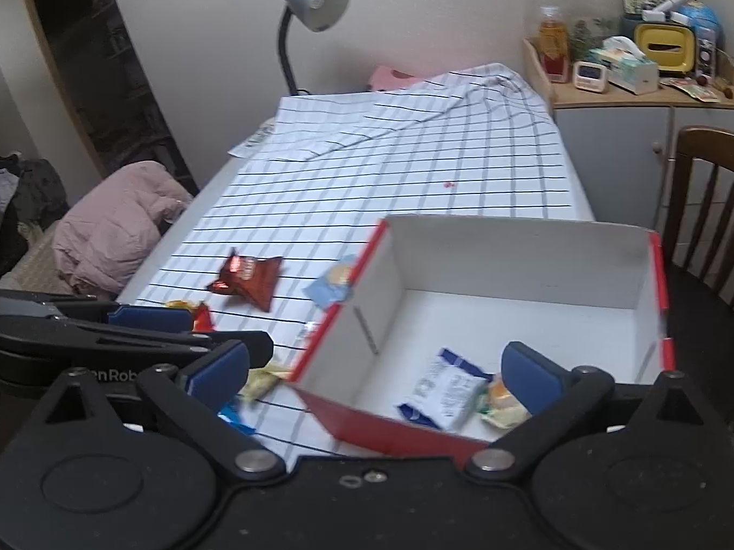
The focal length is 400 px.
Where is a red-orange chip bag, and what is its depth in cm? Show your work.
Position in the image: (248, 277)
Endpoints: (220, 270), (276, 285)
Size in the image = √((276 - 220)² + (285 - 270)²) = 58 px
Actual size ≈ 8.1 cm
Distance = focal length × actual size / size in the image = 400 × 8.1 / 58 = 55.9 cm
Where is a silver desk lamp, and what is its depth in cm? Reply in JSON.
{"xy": [317, 0], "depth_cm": 73.8}
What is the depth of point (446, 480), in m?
0.054
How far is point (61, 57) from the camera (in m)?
2.313
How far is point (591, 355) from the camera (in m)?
0.351
